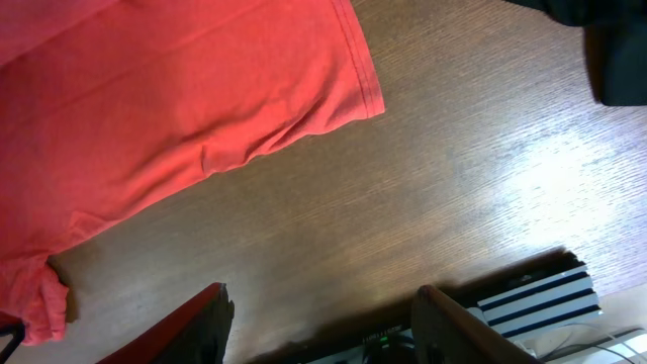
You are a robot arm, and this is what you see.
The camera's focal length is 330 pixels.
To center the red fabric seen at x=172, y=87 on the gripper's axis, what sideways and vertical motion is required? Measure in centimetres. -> 13.9 centimetres left, then 2.5 centimetres up
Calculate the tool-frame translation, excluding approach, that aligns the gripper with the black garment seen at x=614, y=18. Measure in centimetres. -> 21.9 centimetres right, then 8.1 centimetres up
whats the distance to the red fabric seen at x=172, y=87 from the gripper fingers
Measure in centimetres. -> 27.7 centimetres
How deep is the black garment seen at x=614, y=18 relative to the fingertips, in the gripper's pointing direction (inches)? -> 8.0 inches
